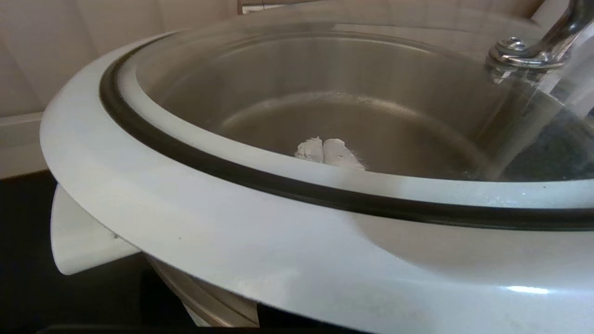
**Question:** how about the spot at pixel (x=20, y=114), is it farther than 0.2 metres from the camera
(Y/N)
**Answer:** Y.

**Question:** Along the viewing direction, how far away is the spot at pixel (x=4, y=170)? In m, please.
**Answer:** About 0.31 metres.

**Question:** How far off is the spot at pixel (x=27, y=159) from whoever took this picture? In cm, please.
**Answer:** About 32 centimetres.

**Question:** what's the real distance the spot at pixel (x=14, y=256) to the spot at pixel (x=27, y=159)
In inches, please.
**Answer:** About 5 inches.

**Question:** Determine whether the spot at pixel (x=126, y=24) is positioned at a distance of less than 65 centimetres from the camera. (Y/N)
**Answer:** Y.

